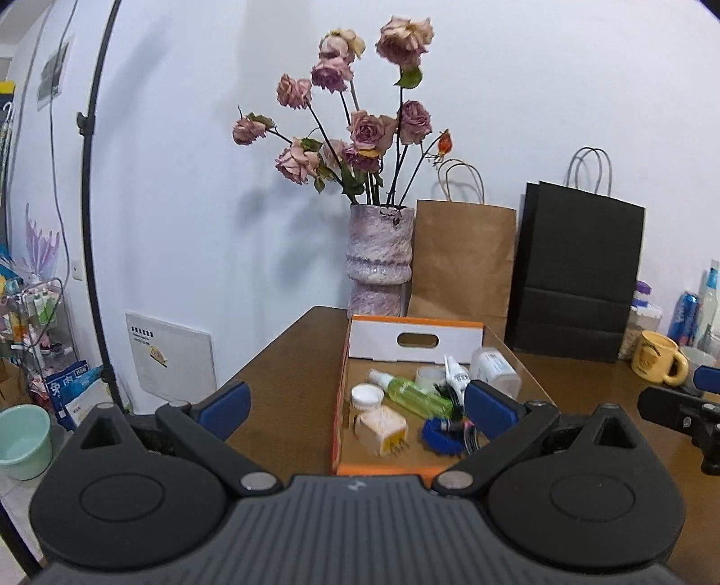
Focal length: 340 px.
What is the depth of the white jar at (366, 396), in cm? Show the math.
Physical size ≈ 4.2 cm
Edge pixels: (350, 396), (384, 396)
Size in the image = 384 - 350 = 34 px
Distance = focal length * physical size / size in the image = 340 * 4.2 / 34 = 42.0 cm
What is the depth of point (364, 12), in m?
0.585
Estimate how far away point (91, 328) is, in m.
1.137
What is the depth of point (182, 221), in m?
0.865
